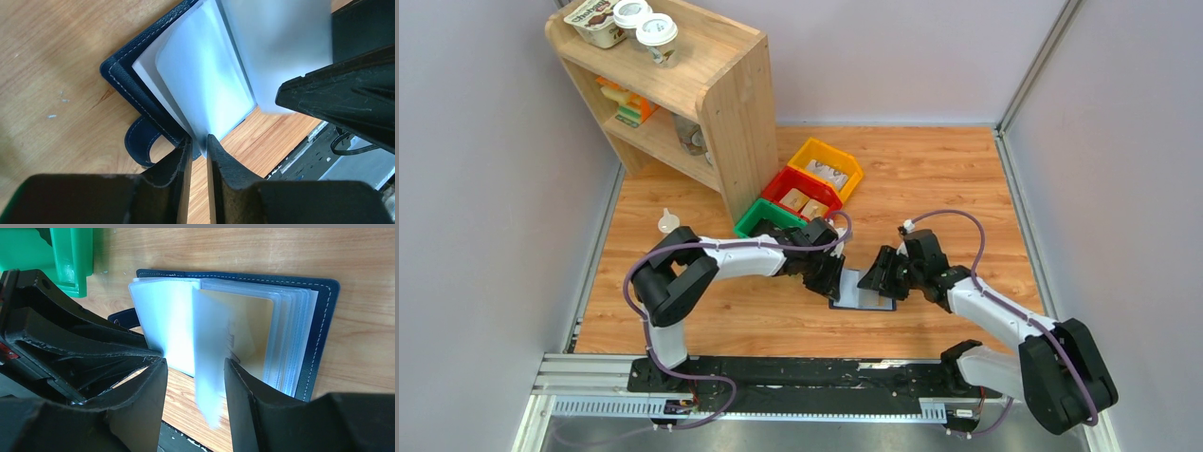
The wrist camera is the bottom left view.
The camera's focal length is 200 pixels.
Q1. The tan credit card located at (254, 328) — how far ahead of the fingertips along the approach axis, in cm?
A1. The along-axis distance from the fingertips to the tan credit card located at (254, 328) works out to 0.5 cm.

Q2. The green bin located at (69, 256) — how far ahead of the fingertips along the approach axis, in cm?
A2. The along-axis distance from the fingertips to the green bin located at (69, 256) works out to 10.8 cm.

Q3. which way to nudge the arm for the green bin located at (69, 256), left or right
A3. With respect to the fingers, the green bin located at (69, 256) is located on the left.

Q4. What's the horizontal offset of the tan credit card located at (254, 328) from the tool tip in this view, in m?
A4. The lateral offset of the tan credit card located at (254, 328) from the gripper fingertips is 0.043 m right.

